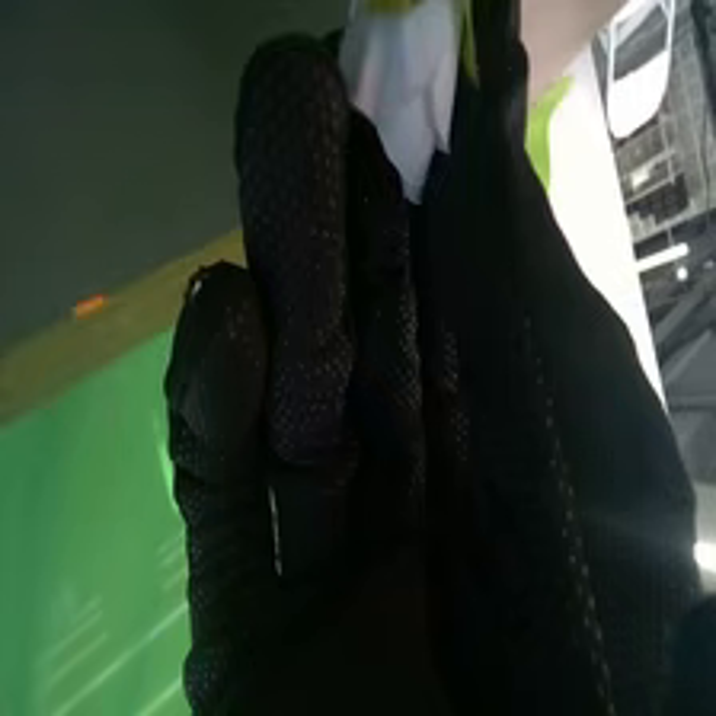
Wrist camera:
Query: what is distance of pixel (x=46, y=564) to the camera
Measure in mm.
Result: About 346 millimetres.
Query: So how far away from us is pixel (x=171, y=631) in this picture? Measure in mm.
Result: About 394 millimetres.
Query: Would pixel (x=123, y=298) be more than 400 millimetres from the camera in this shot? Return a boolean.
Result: False
